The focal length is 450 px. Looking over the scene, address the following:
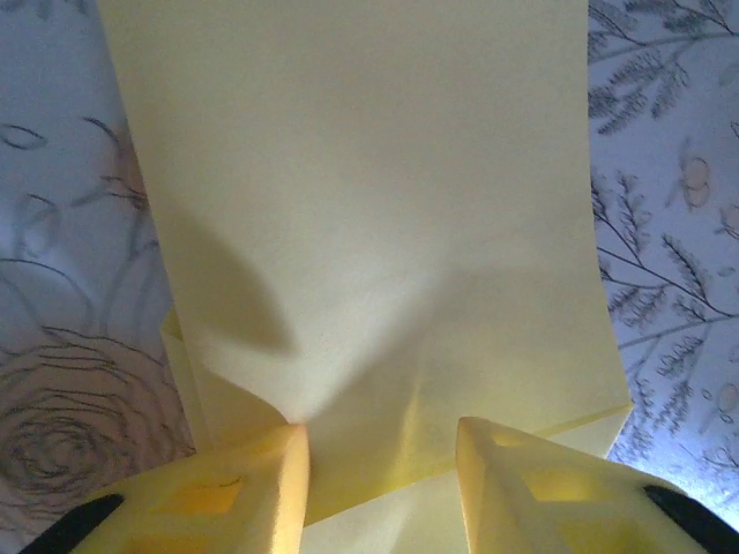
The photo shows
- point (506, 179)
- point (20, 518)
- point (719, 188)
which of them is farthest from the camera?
point (719, 188)

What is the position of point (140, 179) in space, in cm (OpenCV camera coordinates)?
(-4.2, -1.7, 8.0)

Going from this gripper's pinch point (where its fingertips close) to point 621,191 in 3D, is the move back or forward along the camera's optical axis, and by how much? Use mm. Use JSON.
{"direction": "forward", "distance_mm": 22}

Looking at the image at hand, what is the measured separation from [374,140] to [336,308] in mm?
35

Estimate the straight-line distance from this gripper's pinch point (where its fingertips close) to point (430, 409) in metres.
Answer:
0.015

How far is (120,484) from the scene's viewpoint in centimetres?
6.8

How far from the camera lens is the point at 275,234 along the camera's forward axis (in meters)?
0.087

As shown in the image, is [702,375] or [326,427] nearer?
[326,427]

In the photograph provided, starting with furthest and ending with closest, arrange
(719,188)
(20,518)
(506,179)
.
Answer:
1. (719,188)
2. (506,179)
3. (20,518)

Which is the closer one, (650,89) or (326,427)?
(326,427)

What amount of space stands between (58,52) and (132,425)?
0.066 meters

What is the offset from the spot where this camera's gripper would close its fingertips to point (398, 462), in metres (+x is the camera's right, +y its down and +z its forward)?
(0.004, 0.007, 0.007)

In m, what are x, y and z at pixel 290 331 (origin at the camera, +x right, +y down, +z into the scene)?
(-0.017, 0.011, 0.090)

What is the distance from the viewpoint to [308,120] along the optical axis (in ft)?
0.286

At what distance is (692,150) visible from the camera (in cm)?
12.2

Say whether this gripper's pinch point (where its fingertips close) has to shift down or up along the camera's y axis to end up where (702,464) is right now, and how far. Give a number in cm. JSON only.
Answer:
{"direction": "down", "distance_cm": 2.3}

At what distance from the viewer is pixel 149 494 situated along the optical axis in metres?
0.065

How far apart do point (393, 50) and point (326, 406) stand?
7.5 cm

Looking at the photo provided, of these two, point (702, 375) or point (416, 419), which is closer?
point (416, 419)

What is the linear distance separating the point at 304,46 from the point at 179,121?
0.090 ft

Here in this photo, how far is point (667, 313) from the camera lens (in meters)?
0.125

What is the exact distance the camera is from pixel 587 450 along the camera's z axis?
0.388 feet

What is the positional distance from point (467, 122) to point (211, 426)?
0.270 ft

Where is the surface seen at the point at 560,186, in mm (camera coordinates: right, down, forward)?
(46, -22, 109)

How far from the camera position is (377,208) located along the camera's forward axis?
94 mm

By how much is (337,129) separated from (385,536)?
0.290 ft

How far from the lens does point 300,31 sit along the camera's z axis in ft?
0.279
